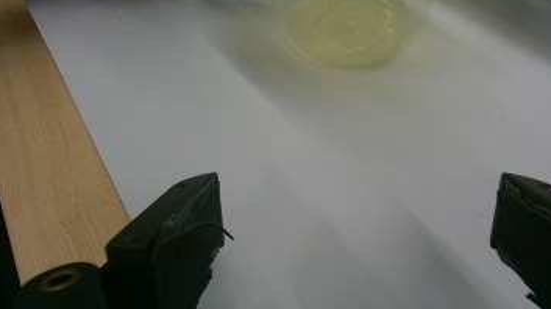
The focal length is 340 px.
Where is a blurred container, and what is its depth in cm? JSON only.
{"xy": [351, 24], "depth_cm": 19.6}
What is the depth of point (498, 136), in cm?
15.2
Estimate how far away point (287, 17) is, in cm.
20.3
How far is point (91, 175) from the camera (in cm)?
17.6
